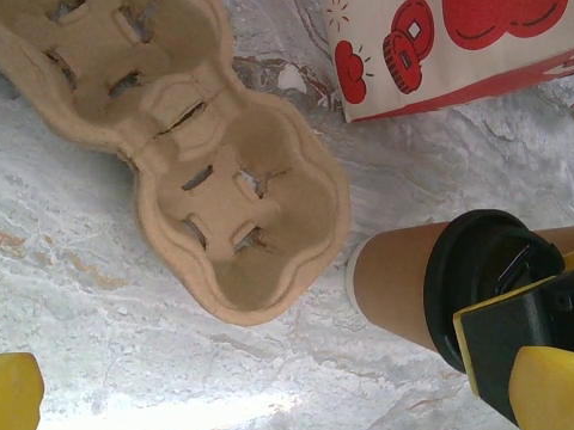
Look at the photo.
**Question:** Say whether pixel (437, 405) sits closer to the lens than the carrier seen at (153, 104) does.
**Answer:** No

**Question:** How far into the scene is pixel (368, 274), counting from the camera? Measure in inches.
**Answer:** 11.8 in

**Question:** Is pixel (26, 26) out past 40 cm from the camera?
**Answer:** No

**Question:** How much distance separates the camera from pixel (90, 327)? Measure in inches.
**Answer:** 9.3 in

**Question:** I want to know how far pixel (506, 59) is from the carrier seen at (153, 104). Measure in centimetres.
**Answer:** 16.4 cm

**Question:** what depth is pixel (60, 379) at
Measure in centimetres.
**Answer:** 22.9 cm

